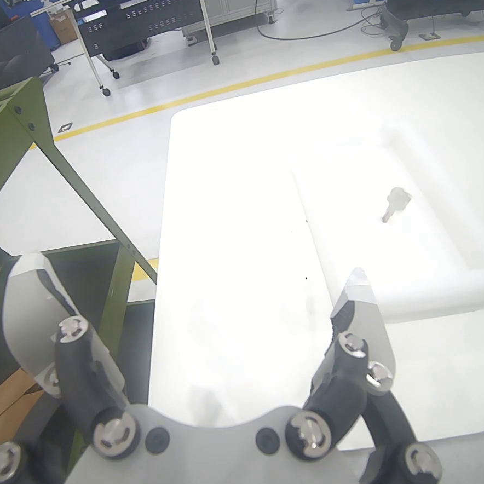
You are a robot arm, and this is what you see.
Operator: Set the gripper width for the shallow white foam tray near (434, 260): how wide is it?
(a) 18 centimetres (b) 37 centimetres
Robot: a
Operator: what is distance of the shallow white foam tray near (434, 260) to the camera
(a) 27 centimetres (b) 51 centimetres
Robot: a
